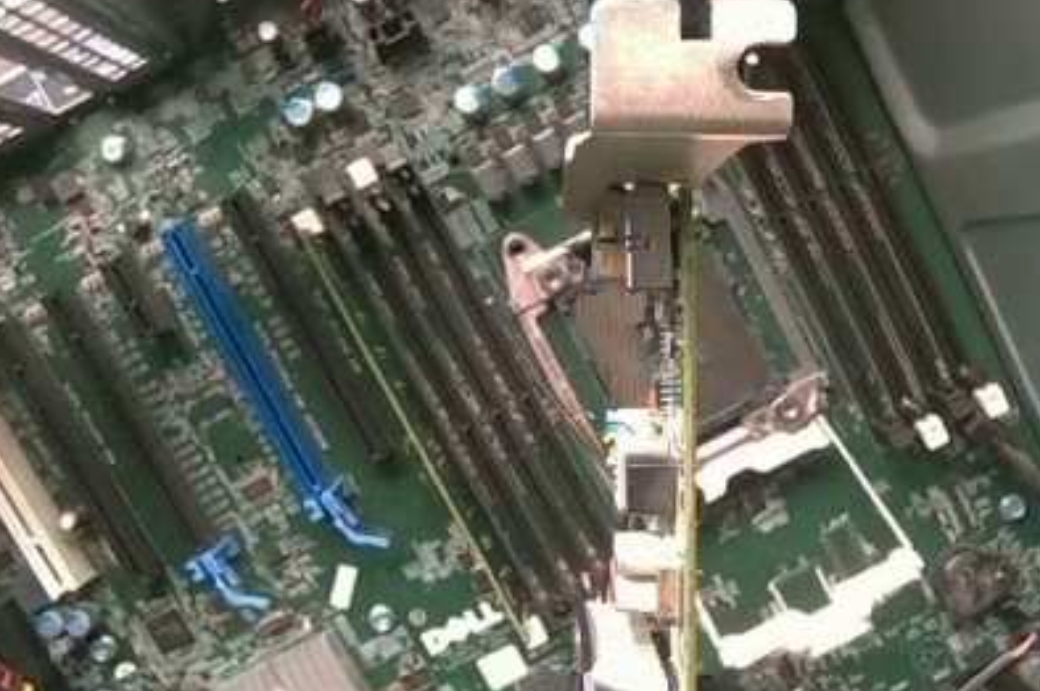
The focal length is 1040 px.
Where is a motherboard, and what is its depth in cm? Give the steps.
Location: (254, 367)
Opposite edges: (47, 643), (894, 142)
Apparent size = √((894 - 47)² + (643 - 142)²) = 984 px
Physical size ≈ 30.4 cm
Distance from the camera = focal length × physical size / apparent size = 1040 × 30.4 / 984 = 32.1 cm
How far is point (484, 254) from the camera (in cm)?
31.6
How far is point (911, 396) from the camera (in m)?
0.322
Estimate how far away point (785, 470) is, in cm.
32.4
